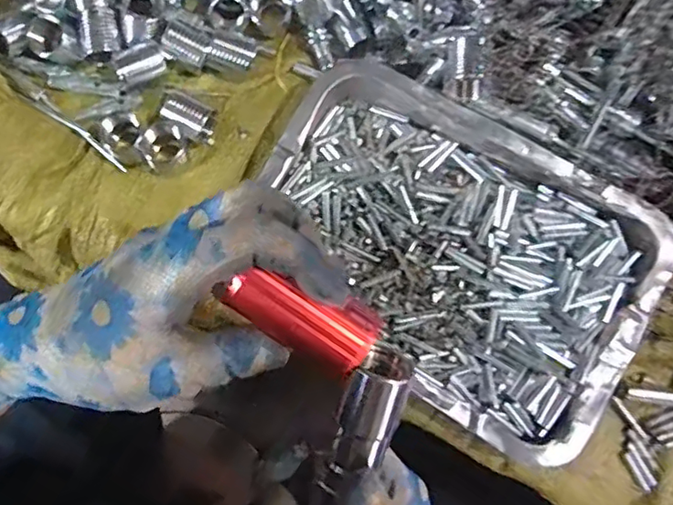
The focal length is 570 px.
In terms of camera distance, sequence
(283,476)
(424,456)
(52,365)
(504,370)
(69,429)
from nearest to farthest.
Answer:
(52,365), (283,476), (504,370), (69,429), (424,456)

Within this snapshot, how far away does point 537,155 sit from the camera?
39.7 centimetres

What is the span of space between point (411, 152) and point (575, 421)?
0.198 metres

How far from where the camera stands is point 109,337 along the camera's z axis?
0.704ft

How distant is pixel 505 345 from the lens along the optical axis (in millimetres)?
388

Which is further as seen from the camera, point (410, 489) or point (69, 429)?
point (69, 429)

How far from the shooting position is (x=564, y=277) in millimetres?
399

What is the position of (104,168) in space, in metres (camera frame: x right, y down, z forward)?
(-0.163, -0.059, 0.381)

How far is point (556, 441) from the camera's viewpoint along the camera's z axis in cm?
37.1

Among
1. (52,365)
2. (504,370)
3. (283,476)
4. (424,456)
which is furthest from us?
(424,456)

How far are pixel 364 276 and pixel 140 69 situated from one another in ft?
0.688

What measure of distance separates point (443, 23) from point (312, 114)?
0.106 m

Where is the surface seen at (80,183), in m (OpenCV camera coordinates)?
(-0.179, -0.048, 0.377)

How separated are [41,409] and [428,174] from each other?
37.2 centimetres

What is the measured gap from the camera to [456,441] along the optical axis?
0.393m

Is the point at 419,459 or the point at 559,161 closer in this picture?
the point at 559,161

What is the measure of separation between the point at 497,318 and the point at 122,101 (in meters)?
0.296

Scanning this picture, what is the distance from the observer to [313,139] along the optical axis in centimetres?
39.7

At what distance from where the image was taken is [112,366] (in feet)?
0.711

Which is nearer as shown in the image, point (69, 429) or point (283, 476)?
point (283, 476)

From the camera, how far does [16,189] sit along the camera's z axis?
36.2 cm

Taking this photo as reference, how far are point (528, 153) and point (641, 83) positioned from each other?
0.279ft

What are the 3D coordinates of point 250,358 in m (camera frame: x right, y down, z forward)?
(-0.038, 0.045, 0.239)
